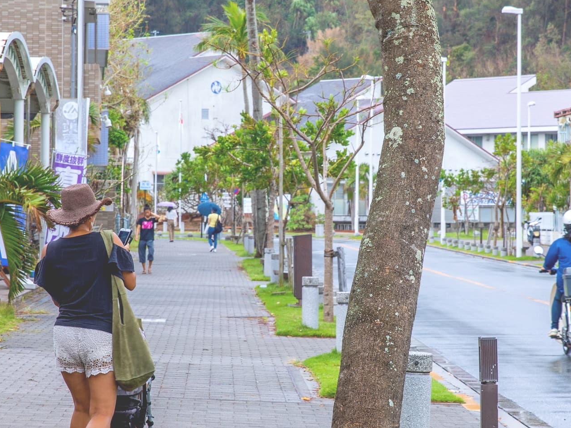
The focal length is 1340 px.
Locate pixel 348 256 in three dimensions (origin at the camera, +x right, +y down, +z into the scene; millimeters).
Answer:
(2102, 1433, 44609)

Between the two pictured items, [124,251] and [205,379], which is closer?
[124,251]

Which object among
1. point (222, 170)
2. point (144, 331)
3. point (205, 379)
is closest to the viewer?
point (205, 379)

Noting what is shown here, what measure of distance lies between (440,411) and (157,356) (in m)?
4.92

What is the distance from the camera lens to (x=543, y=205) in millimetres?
63763

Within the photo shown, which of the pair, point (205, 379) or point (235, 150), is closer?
point (205, 379)

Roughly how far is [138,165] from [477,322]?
5034 centimetres

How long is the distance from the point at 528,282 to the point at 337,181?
13478 mm

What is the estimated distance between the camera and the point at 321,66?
24999 mm

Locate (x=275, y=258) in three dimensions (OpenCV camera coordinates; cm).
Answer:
(-23, 107, 3230)

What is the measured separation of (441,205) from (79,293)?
6698 cm

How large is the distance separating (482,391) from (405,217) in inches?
70.9

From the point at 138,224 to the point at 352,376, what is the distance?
31515 mm

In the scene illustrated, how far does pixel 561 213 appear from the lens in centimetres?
5470

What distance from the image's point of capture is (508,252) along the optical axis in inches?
1979

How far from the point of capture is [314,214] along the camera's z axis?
46045 mm

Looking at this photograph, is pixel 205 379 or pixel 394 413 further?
pixel 205 379

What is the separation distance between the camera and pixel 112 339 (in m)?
7.76

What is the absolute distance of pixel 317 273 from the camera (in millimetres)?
35928

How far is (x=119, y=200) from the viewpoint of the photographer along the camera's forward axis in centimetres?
6213

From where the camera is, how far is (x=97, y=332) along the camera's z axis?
7732 mm

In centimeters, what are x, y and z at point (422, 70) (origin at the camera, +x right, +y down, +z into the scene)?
(68, -71, 668)

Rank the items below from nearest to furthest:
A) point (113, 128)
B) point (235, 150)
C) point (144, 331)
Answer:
point (144, 331)
point (235, 150)
point (113, 128)
